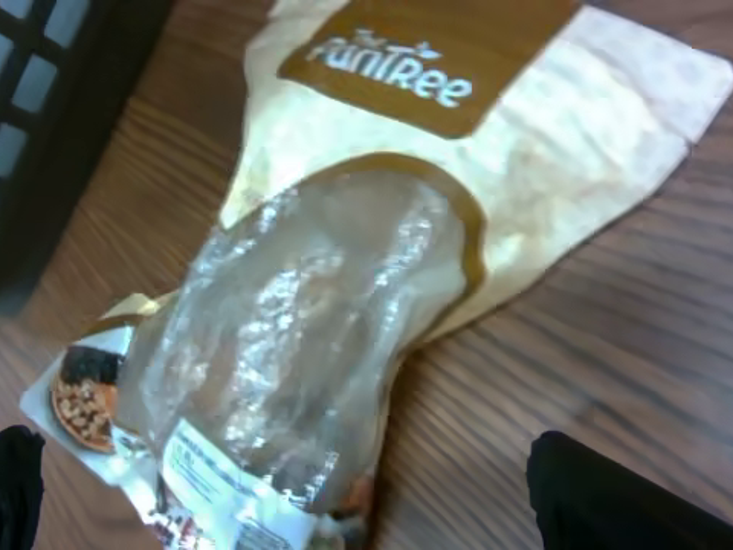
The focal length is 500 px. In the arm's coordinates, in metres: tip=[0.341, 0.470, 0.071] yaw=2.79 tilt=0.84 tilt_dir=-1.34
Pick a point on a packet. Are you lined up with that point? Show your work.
Packet: pixel (469, 124)
Spot straight below the gripper: (422, 431)
Gap right in the image ≈ 0.030 m
Gap up in the image ≈ 0.077 m
Image right, in the arm's axes = (cos(yaw), sin(yaw)) = (cos(2.79), sin(2.79)) = (-0.939, 0.344)
Image up, in the arm's axes = (-sin(yaw), cos(yaw)) = (-0.344, -0.939)
Move = gap right · image right + gap up · image up = 0.030 · (-0.939, 0.344) + 0.077 · (-0.344, -0.939) = (-0.055, -0.062) m
New position = tip + move = (0.341, 0.470) + (-0.055, -0.062) = (0.286, 0.408) m
Distance to move = √((-0.055)² + (-0.062)²) = 0.083 m
Lined up (within 0.02 m)? 0.083 ≥ 0.02, so no
